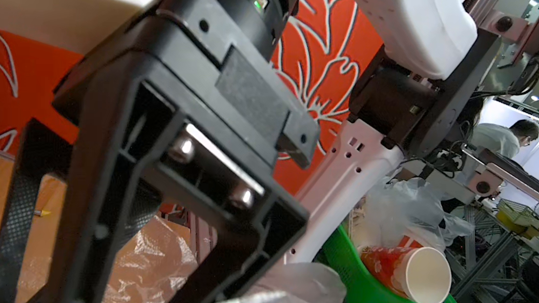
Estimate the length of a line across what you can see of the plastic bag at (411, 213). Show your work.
Actual span ≈ 11.8 cm
Edges: (411, 236), (412, 178)
Apparent span = √((412 - 411)² + (236 - 178)²) = 58 px
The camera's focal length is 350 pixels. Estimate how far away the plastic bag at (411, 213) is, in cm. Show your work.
Distance = focal length × actual span / apparent span = 350 × 11.8 / 58 = 71.2 cm
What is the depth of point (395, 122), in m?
0.390
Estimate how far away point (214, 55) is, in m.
0.105
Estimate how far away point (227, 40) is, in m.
0.110
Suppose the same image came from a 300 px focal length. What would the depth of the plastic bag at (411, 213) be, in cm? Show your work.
Distance = focal length × actual span / apparent span = 300 × 11.8 / 58 = 61.0 cm
